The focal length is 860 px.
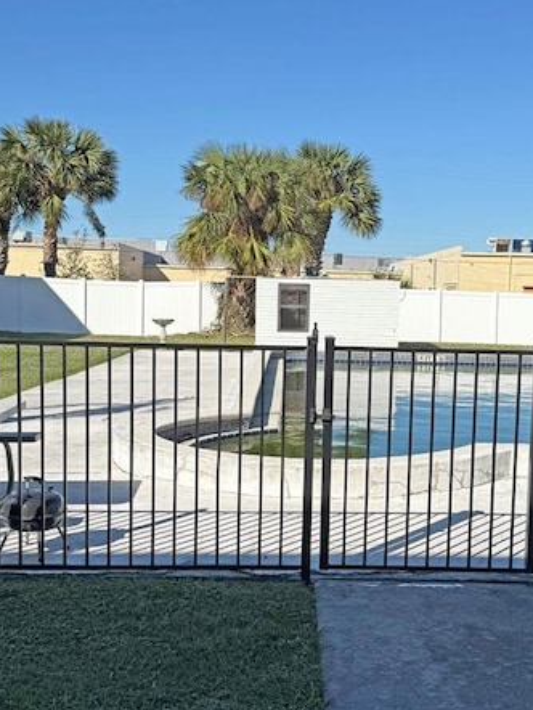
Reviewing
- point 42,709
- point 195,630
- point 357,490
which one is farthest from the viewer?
point 357,490

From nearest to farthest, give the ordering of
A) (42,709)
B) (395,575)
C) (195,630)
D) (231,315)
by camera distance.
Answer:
(42,709) → (195,630) → (395,575) → (231,315)

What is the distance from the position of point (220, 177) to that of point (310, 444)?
817 inches

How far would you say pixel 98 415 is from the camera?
10405 millimetres

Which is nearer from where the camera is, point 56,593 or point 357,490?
point 56,593

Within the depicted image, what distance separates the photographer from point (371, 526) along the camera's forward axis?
20.4ft

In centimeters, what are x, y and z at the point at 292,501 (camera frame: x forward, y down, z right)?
(713, 123, 23)

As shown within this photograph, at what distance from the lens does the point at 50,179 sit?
2572cm

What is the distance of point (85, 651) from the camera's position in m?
3.43

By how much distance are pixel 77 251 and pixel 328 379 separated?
33.3 meters

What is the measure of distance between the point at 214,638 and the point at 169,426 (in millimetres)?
5921

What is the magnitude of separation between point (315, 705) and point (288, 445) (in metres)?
6.38

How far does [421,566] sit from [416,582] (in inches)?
21.3

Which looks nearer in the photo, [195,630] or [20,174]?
[195,630]

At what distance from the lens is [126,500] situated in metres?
6.88

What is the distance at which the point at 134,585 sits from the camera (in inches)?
169

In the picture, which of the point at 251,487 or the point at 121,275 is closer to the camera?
the point at 251,487

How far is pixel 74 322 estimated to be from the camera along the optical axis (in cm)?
2608

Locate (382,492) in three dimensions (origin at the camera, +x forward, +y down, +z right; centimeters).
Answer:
(701, 114, 97)

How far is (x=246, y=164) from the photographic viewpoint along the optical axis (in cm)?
2447

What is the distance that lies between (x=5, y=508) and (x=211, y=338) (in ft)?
61.8

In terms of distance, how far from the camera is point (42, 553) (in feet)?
15.0

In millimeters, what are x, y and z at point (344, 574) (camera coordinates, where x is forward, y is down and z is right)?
(4537, 1180, 422)
